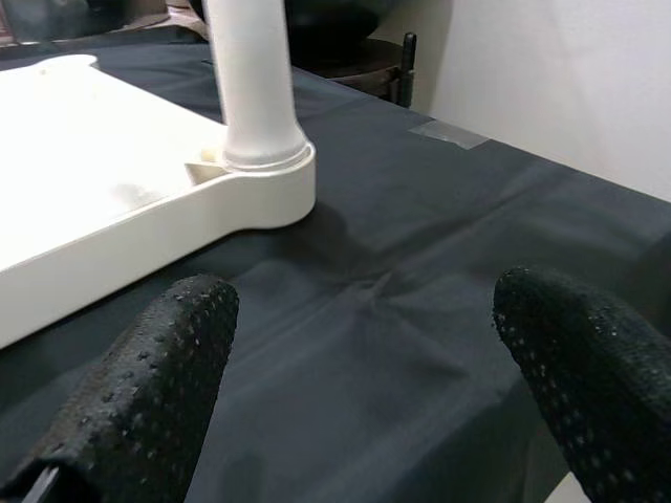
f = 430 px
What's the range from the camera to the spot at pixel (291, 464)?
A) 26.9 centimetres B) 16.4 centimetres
B
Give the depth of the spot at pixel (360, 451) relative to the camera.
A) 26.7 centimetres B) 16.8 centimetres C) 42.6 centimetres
B
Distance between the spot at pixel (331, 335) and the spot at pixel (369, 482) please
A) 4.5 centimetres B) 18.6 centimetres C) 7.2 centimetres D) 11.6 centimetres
C
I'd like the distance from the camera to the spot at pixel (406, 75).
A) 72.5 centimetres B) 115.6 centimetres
A
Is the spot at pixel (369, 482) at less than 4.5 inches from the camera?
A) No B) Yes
A
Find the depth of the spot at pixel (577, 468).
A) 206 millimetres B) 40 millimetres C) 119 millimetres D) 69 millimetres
D
